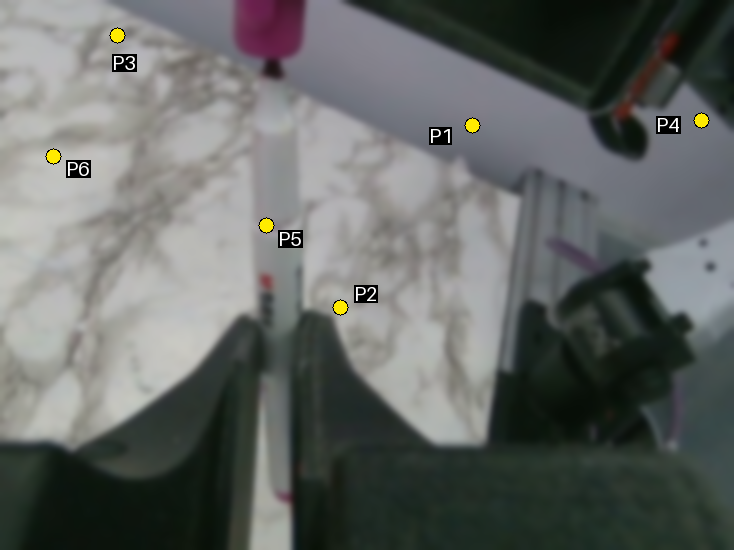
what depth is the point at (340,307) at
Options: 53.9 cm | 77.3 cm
53.9 cm

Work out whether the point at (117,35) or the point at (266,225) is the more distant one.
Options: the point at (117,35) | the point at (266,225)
the point at (117,35)

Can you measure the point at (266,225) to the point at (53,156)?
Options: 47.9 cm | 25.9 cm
47.9 cm

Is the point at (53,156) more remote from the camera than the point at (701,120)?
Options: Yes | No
No

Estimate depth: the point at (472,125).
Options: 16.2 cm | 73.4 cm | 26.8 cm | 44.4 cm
73.4 cm

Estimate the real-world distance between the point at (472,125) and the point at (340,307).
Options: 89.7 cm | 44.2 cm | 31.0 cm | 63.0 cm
31.0 cm

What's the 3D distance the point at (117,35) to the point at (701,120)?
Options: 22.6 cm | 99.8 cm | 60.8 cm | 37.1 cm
60.8 cm

